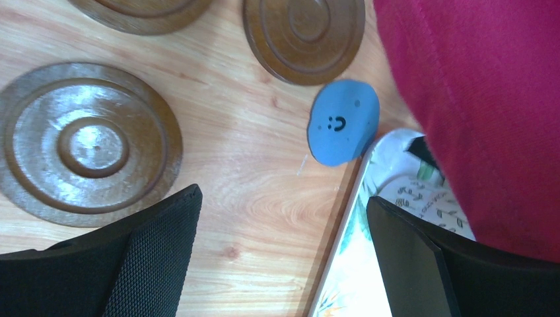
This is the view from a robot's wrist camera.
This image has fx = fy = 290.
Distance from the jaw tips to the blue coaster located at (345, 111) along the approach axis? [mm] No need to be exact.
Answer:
about 133 millimetres
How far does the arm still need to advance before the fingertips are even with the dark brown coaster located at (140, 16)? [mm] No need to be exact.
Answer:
about 100 millimetres
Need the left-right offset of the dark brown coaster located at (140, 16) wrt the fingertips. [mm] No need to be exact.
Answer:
left 92 millimetres
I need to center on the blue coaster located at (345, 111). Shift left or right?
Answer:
right
